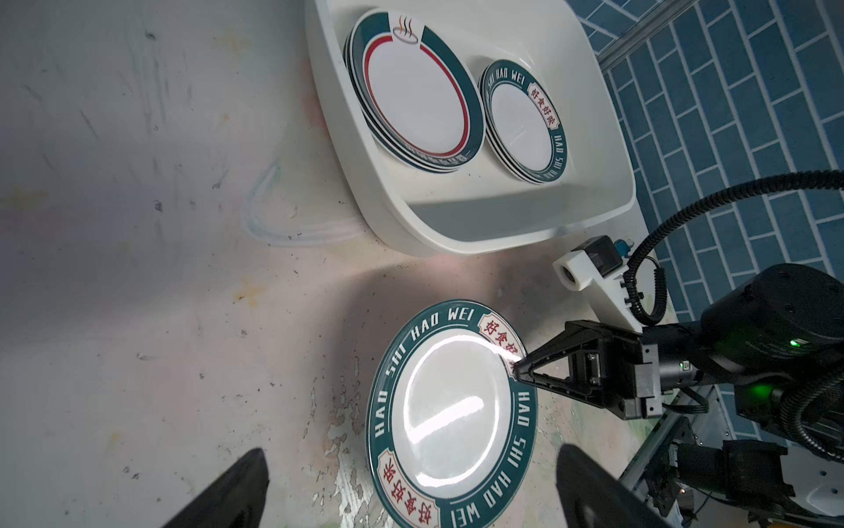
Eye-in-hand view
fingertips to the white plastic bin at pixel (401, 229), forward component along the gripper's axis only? 17.3 centimetres
